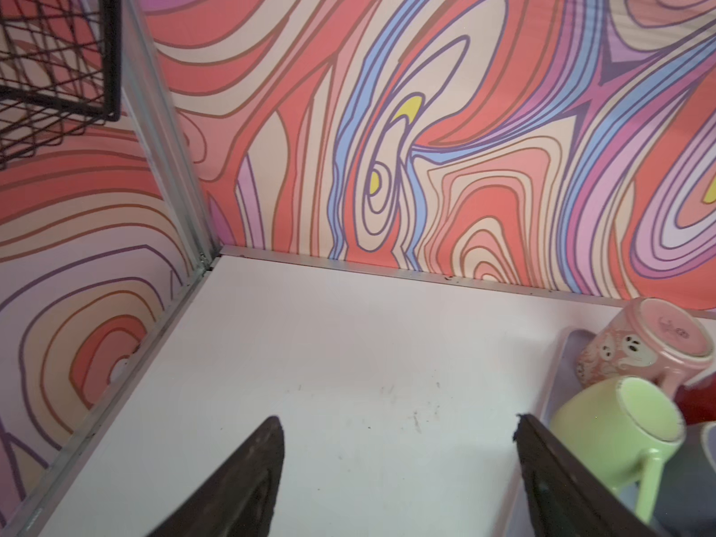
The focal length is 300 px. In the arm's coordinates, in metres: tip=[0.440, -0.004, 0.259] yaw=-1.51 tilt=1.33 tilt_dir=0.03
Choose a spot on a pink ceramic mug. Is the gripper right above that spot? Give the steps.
Pink ceramic mug: pixel (655, 343)
Spot straight below the gripper: below the image
Offset right in the image ≈ 0.285 m
Offset up in the image ≈ 0.146 m
Image right, in the arm's axes = (cos(yaw), sin(yaw)) = (cos(-1.51), sin(-1.51)) = (0.061, -0.998)
Image up, in the arm's axes = (-sin(yaw), cos(yaw)) = (0.998, 0.061)
Move = offset right × image right + offset up × image up = 0.285 × (0.061, -0.998) + 0.146 × (0.998, 0.061) = (0.163, -0.276) m
Target = tip + move = (0.440, -0.004) + (0.163, -0.276) = (0.603, -0.280) m
Length of the move = √(0.163² + (-0.276)²) = 0.321 m
Lined up (within 0.02 m)? 0.321 ≥ 0.02, so no
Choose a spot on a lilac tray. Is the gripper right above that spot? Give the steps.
Lilac tray: pixel (563, 386)
Spot straight below the gripper: below the image
Offset right in the image ≈ 0.251 m
Offset up in the image ≈ 0.161 m
Image right, in the arm's axes = (cos(yaw), sin(yaw)) = (cos(-1.51), sin(-1.51)) = (0.061, -0.998)
Image up, in the arm's axes = (-sin(yaw), cos(yaw)) = (0.998, 0.061)
Move = offset right × image right + offset up × image up = 0.251 × (0.061, -0.998) + 0.161 × (0.998, 0.061) = (0.176, -0.241) m
Target = tip + move = (0.440, -0.004) + (0.176, -0.241) = (0.616, -0.245) m
Length of the move = √(0.176² + (-0.241)²) = 0.298 m
Lined up (within 0.02 m)? 0.298 ≥ 0.02, so no
